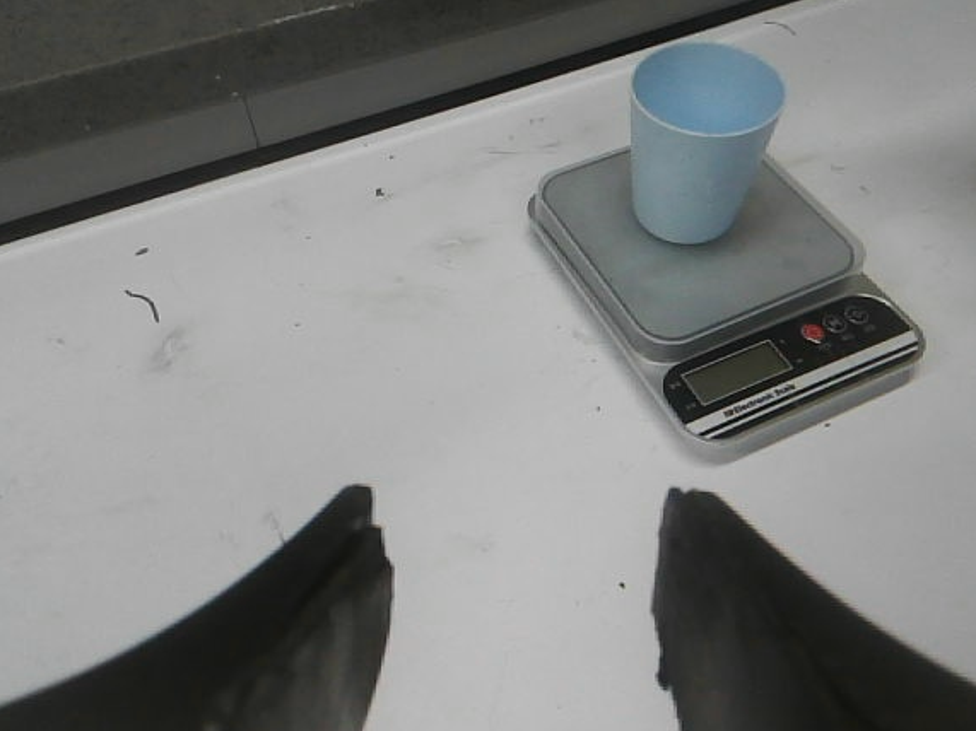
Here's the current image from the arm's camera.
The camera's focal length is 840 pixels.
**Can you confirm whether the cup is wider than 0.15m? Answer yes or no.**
No.

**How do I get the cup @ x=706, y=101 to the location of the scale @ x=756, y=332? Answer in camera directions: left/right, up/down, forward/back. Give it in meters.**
0.025m right, then 0.122m down, then 0.006m back.

